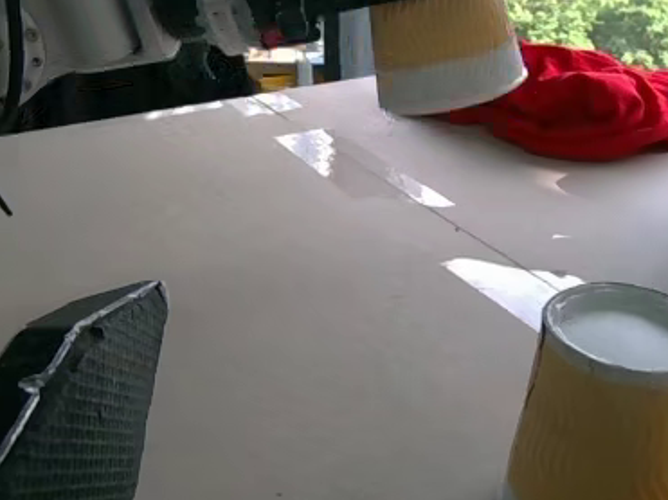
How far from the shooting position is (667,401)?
0.673 feet

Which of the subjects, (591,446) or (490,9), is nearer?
(591,446)

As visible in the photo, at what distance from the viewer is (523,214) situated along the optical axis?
0.47 m

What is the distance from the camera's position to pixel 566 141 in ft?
1.84

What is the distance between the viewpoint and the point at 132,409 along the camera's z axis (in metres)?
0.09

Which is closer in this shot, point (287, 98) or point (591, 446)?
point (591, 446)

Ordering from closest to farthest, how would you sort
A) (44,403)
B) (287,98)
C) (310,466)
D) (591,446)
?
(44,403) < (591,446) < (310,466) < (287,98)

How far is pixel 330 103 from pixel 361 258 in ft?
1.10

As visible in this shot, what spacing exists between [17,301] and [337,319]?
0.18 metres

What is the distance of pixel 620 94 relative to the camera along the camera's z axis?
547 mm

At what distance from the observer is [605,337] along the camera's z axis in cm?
22.0

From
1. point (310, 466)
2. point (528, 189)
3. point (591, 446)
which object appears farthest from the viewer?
point (528, 189)

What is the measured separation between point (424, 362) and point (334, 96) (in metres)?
0.46

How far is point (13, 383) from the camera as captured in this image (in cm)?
6.9

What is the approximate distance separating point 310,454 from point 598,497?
11.5cm

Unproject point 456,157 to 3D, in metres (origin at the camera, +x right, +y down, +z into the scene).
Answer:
(0.099, -0.076, 0.576)

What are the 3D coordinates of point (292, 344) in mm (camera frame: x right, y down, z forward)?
(-21, 47, 357)

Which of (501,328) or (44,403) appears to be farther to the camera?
(501,328)

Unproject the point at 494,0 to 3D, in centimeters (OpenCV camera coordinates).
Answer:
(6.8, -10.7, 29.8)

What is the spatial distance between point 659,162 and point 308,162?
0.28 meters

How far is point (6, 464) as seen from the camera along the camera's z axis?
6.2cm

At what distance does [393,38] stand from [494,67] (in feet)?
0.15

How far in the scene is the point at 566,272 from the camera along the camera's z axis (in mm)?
403
